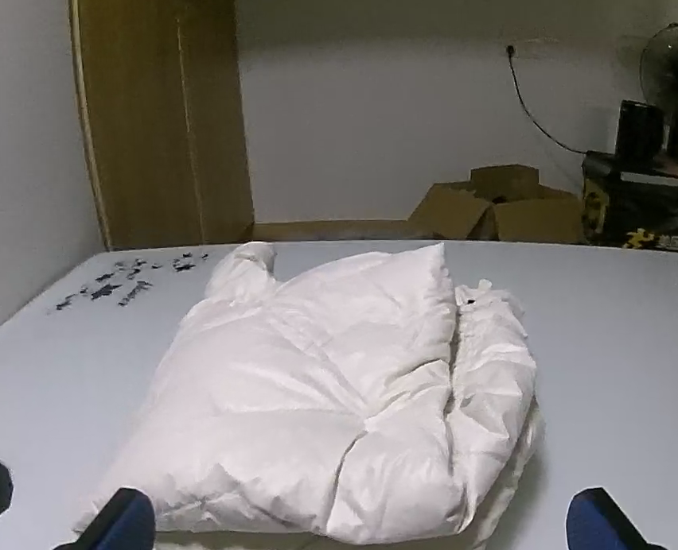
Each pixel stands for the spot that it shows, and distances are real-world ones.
Compute the norm of the vector from point (309, 21) to point (674, 505). Tell me briefly.
I get 2.05 m.
Depth to point (15, 511), please. Tell me briefly.
Depth: 0.34 m.
How far does the camera sit from point (251, 137)? Tell me briefly.
I'd estimate 2.15 m.
How far would I have to move to get from point (122, 213) to point (420, 27) in a straight line? Tell me briefly.
Around 1.37 m.
which is nearer, point (122, 213) or point (420, 27)
Tell me briefly.
Point (122, 213) is closer.
Estimate how far from the lens point (309, 21) is. Tell me briefly.
Looks like 1.87 m.
